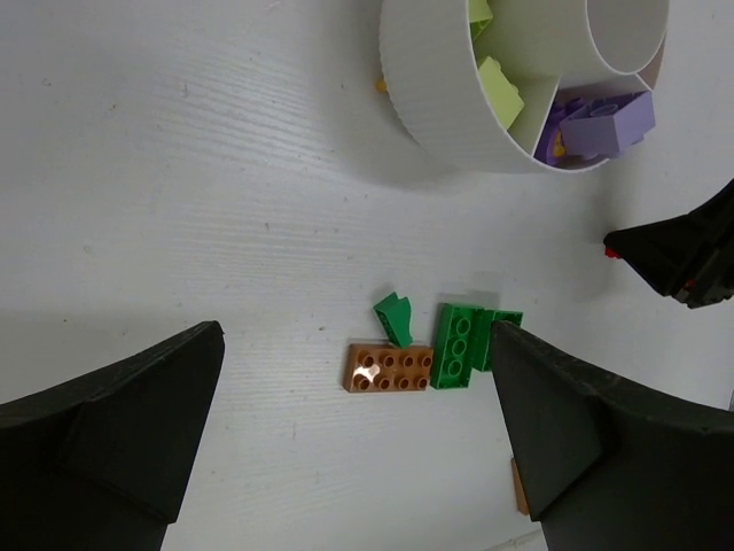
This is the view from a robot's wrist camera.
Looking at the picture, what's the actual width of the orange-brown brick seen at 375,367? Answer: 3.1 cm
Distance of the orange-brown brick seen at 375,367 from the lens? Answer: 30.1 cm
